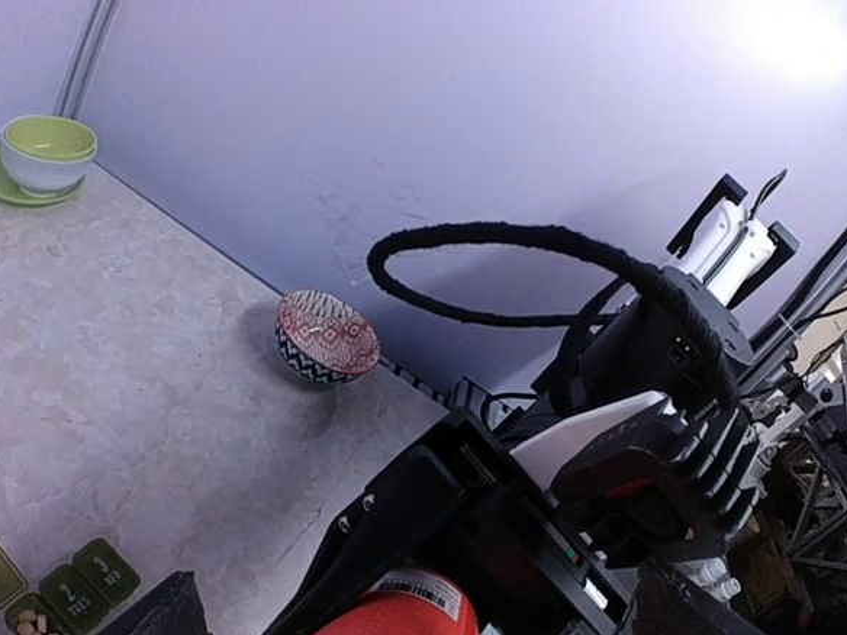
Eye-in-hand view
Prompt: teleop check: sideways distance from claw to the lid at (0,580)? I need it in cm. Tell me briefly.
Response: Roughly 24 centimetres to the left.

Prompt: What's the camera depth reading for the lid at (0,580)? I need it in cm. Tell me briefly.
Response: Looks like 21 centimetres.

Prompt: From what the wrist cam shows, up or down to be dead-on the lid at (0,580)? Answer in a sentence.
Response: The gripper should go down.

